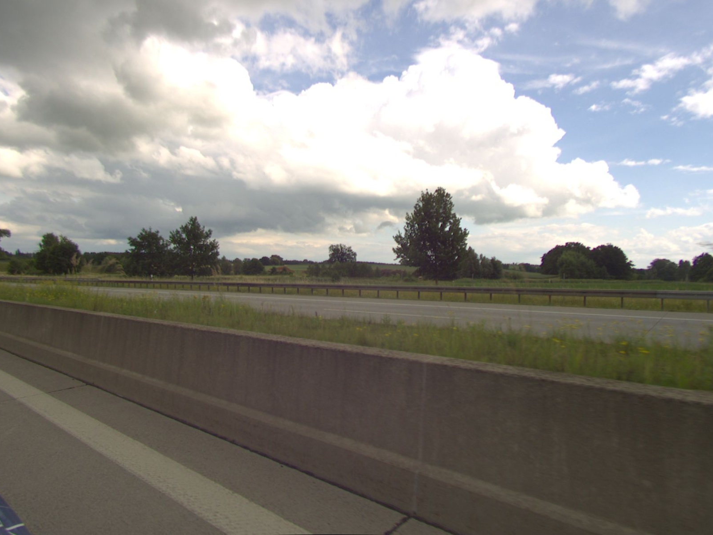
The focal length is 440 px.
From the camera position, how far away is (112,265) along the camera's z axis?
6.75 metres

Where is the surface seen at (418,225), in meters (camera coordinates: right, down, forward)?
(5.45, -3.59, 39.51)

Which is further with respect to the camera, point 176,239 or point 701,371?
point 176,239

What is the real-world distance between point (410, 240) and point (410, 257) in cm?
272

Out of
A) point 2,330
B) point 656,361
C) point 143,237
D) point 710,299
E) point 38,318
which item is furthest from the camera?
point 143,237

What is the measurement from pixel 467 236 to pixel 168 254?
41057 mm

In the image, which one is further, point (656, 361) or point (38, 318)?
point (38, 318)

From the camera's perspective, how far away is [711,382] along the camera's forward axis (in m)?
2.24

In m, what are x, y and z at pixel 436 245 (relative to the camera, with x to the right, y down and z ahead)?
(6.65, -1.78, 37.59)

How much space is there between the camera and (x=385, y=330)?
38.9ft

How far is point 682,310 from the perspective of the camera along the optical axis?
16.7 meters

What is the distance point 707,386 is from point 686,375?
12 cm

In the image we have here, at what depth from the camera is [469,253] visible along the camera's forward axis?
36.7 m

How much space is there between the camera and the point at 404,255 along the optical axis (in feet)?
123

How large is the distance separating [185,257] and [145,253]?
37.6 ft

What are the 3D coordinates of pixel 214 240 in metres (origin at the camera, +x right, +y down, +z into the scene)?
(-20.14, -3.68, 61.99)

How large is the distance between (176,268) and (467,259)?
40.4m

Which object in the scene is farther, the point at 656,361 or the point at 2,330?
the point at 2,330

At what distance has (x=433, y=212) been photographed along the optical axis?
124 ft

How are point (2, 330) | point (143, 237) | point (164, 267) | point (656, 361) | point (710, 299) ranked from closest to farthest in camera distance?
point (656, 361) < point (2, 330) < point (710, 299) < point (164, 267) < point (143, 237)

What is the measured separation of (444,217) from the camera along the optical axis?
3745 centimetres

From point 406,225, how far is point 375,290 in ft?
47.4

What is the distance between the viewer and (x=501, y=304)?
833 inches
